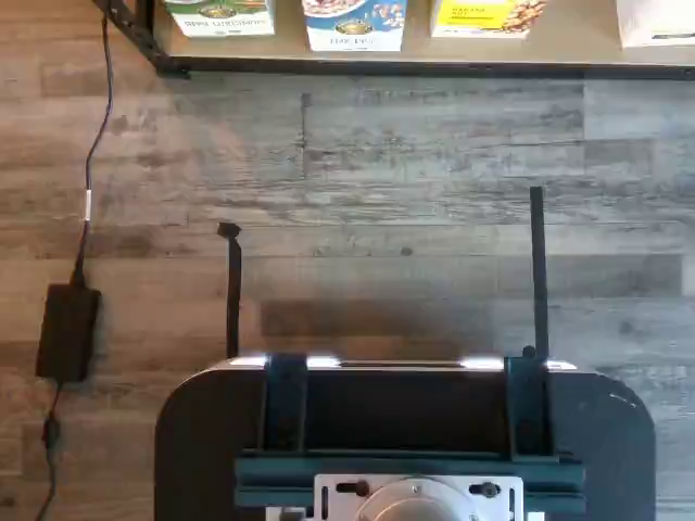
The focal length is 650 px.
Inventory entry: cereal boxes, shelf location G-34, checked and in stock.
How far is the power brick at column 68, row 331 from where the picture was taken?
98.5 centimeters

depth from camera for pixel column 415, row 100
99.0 centimeters

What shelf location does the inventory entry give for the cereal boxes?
The cereal boxes are listed at shelf location G-34.

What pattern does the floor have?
Wood-grain planks

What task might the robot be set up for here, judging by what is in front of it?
Possibly handling boxes on a shelf

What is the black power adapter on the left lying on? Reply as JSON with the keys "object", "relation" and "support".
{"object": "black power adapter", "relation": "on", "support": "floor"}

